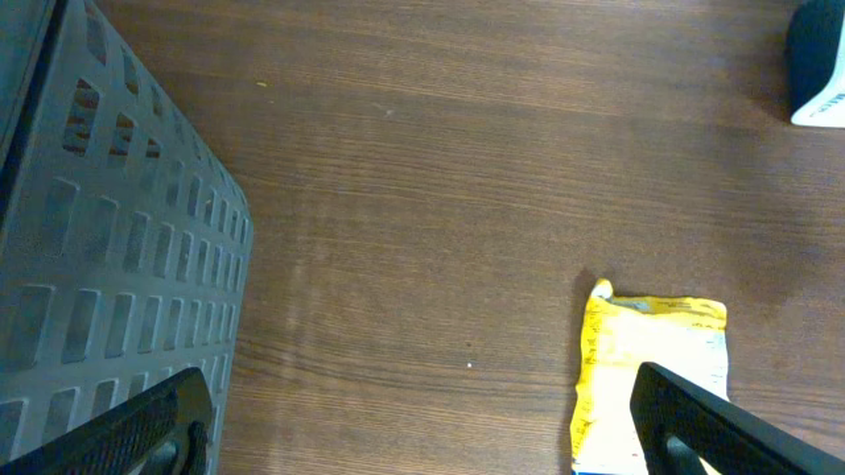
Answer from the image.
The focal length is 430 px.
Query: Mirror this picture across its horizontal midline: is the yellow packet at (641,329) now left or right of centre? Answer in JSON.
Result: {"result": "right"}
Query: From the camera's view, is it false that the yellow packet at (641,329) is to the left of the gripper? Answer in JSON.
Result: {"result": "yes"}
